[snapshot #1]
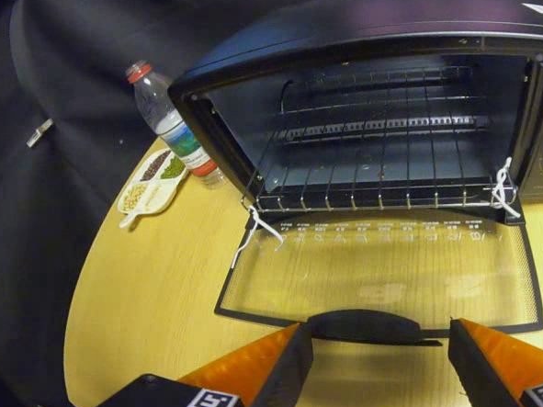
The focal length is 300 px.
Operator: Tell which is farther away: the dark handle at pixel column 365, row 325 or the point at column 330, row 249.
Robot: Comparing the point at column 330, row 249 and the dark handle at pixel column 365, row 325, the more distant object is the point at column 330, row 249.
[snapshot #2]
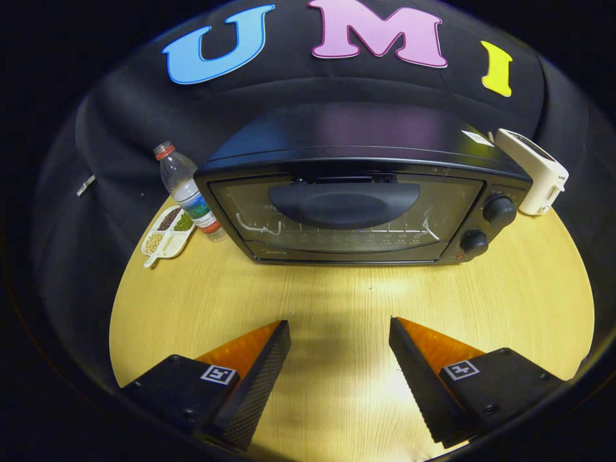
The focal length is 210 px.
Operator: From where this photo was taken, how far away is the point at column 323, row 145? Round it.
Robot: Along the camera's viewing axis, the point at column 323, row 145 is 5 inches out.
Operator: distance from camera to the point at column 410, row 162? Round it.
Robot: The camera sees the point at column 410, row 162 at a depth of 5 inches.
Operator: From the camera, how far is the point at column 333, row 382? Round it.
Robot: The range from the camera to the point at column 333, row 382 is 7 inches.
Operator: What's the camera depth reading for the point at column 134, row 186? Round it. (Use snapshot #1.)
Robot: The camera sees the point at column 134, row 186 at a depth of 21 inches.
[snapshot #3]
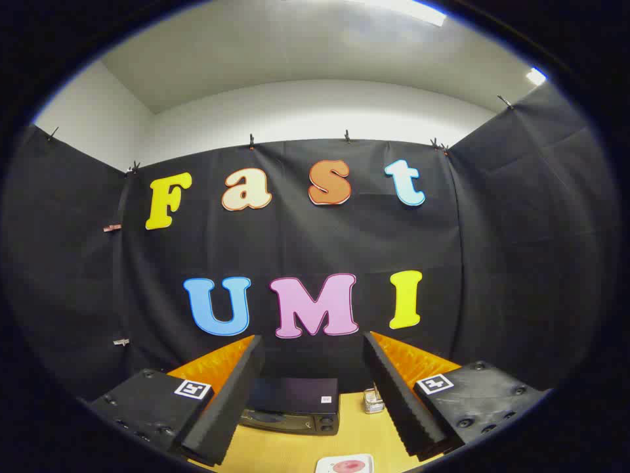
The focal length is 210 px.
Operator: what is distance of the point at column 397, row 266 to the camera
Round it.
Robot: The point at column 397, row 266 is at a depth of 36 inches.
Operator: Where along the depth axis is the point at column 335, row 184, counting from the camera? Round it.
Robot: The point at column 335, row 184 appears at a camera distance of 40 inches.
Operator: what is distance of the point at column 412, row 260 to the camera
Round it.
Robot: As far as I can tell, the point at column 412, row 260 is 36 inches from the camera.
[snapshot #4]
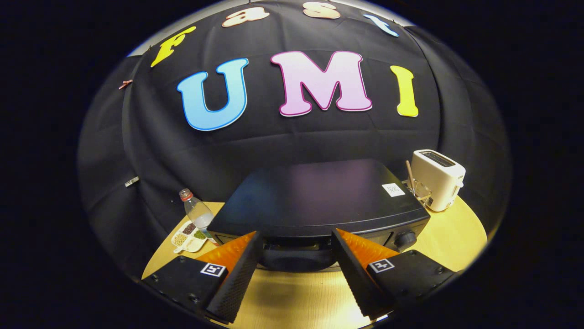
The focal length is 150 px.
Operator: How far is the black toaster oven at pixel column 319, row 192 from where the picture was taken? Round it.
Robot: Looking through the camera, the black toaster oven at pixel column 319, row 192 is about 9 inches away.
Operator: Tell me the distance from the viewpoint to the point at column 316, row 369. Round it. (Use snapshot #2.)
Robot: The distance from the camera to the point at column 316, row 369 is 7 inches.
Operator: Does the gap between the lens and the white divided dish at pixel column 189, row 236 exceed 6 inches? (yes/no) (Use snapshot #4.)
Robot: Yes
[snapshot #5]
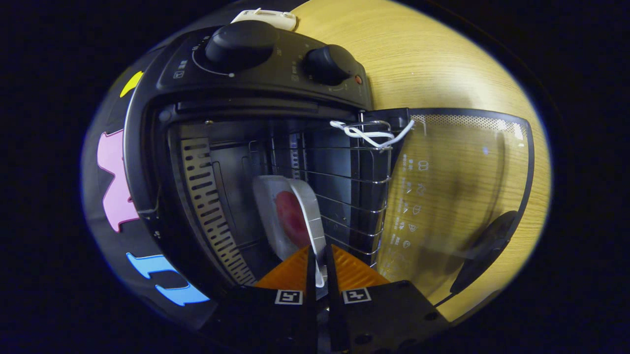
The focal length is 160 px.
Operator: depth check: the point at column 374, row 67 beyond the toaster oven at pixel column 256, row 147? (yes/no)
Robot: No
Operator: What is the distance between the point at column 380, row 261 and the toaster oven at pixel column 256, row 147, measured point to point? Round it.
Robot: The 3D distance between the point at column 380, row 261 and the toaster oven at pixel column 256, row 147 comes to 12 inches.
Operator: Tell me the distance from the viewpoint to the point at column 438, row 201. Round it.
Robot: The photo places the point at column 438, row 201 at a depth of 5 inches.
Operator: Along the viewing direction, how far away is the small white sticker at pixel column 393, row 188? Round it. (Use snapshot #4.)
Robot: From the lens, the small white sticker at pixel column 393, row 188 is about 8 inches away.
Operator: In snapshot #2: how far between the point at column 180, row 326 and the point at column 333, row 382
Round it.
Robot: The distance from the point at column 180, row 326 to the point at column 333, row 382 is 9 inches.
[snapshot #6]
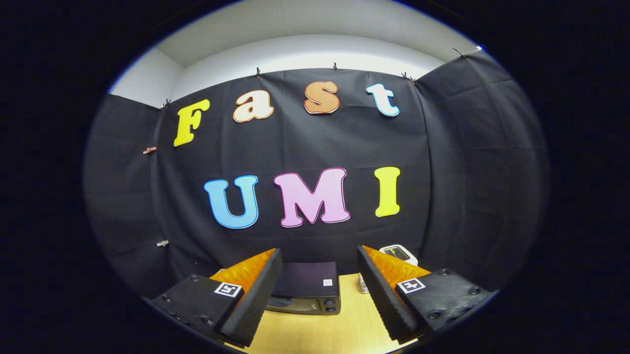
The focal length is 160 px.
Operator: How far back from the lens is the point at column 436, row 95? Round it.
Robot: The photo places the point at column 436, row 95 at a depth of 31 inches.
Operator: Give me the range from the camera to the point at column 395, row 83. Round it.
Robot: Along the camera's viewing axis, the point at column 395, row 83 is 35 inches out.
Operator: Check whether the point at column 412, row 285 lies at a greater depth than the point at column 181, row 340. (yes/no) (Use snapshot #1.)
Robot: No
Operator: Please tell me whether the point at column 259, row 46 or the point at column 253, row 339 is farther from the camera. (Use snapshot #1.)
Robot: Of the point at column 259, row 46 and the point at column 253, row 339, the one sitting further away is the point at column 253, row 339.
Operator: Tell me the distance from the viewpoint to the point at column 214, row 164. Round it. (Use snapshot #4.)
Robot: The point at column 214, row 164 lies at roughly 22 inches from the camera.
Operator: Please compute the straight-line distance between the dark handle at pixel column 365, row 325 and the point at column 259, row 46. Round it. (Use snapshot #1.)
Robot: From the dark handle at pixel column 365, row 325 to the point at column 259, row 46 it is 10 inches.
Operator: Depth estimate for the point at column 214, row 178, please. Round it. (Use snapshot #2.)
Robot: Measured from the camera, the point at column 214, row 178 is 6 inches away.
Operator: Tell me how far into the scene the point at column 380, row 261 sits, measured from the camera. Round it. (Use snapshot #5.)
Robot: Looking through the camera, the point at column 380, row 261 is about 7 inches away.
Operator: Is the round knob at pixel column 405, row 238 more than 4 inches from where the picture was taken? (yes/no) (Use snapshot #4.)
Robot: Yes
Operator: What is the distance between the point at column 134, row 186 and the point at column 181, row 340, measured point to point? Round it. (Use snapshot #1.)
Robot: distance from the point at column 134, row 186 to the point at column 181, row 340 is roughly 13 inches
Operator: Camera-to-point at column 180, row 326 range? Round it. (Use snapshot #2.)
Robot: As far as I can tell, the point at column 180, row 326 is 9 inches from the camera.
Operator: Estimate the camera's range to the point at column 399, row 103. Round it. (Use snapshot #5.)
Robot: The point at column 399, row 103 is at a depth of 5 inches.
